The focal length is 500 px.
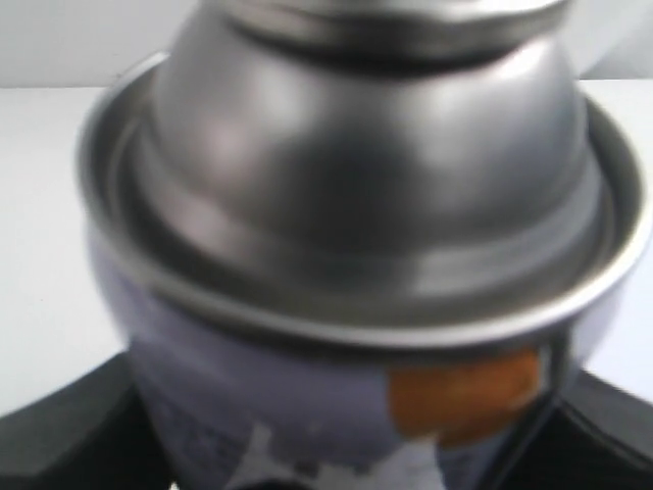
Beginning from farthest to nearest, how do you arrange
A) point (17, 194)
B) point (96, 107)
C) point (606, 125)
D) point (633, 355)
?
point (606, 125) > point (96, 107) > point (17, 194) > point (633, 355)

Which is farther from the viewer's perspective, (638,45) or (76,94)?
(638,45)

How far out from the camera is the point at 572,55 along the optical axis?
0.514 meters

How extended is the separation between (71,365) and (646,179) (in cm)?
40.7

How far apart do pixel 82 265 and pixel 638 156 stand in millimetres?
419

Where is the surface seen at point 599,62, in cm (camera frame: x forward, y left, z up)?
(52.5, -28.4, 16.5)

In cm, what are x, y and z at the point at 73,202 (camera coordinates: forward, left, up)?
(31.5, 15.6, 1.2)

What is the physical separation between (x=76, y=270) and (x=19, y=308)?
32mm

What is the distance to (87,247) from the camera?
288mm

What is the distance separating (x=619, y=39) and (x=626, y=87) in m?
0.049

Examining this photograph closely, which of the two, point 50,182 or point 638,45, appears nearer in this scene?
point 50,182

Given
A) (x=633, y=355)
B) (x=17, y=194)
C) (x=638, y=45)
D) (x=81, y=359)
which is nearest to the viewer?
(x=81, y=359)

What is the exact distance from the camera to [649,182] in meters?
0.386

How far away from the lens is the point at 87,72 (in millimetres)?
429

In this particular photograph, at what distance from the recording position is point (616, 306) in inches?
11.11

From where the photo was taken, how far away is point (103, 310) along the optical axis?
25.3 cm

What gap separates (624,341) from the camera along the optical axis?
0.864 ft

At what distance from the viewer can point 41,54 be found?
1.354 feet

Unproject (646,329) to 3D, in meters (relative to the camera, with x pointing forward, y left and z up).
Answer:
(0.271, -0.171, -0.057)

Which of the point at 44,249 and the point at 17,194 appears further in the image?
the point at 17,194

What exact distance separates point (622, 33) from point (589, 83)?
5.6 cm

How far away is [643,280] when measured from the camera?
30.0 centimetres
